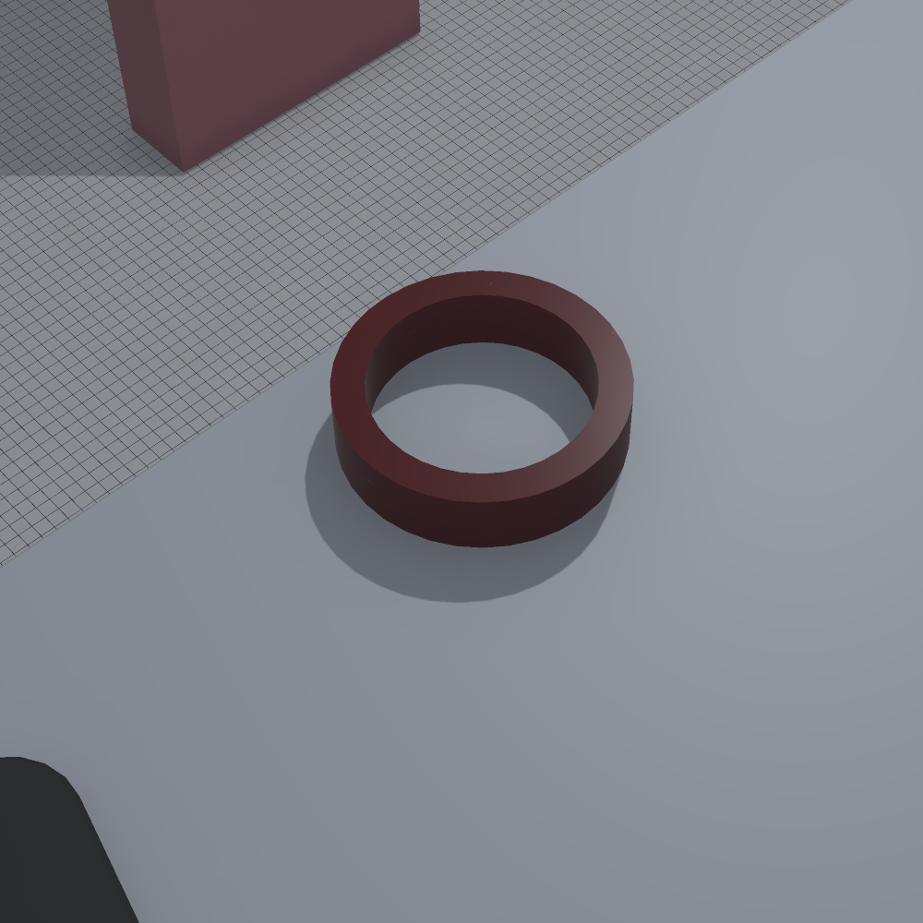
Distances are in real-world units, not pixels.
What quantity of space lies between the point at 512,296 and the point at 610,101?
1051mm

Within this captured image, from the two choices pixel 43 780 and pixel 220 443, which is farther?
pixel 220 443

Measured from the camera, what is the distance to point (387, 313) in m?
0.654

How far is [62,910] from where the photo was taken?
1.766 ft

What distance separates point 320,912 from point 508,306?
0.219 metres

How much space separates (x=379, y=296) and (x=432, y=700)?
96.9 centimetres

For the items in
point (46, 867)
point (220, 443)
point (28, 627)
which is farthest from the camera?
point (220, 443)

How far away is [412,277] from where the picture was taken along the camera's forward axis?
1549mm

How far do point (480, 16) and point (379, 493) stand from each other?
47.03 inches

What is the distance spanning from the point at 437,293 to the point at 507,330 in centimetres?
2.9

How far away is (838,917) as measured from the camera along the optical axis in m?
0.544

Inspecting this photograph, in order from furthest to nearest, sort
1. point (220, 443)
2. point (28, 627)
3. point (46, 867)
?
1. point (220, 443)
2. point (28, 627)
3. point (46, 867)

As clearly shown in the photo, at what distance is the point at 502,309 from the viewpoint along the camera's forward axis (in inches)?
26.13

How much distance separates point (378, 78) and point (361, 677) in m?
1.170

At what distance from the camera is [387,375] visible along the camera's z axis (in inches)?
26.15

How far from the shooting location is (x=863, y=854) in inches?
21.90

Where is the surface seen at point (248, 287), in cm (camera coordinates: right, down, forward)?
(-16.8, -13.7, 154.5)

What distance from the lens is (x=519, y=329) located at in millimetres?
669

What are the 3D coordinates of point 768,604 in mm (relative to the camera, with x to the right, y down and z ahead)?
(95, 44, 609)

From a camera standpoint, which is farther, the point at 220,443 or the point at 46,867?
the point at 220,443

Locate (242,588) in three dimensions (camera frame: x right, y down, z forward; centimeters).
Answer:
(-6.9, 4.0, 61.6)

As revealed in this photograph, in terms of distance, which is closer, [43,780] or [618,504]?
[43,780]

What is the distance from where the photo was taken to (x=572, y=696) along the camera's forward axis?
0.590 meters
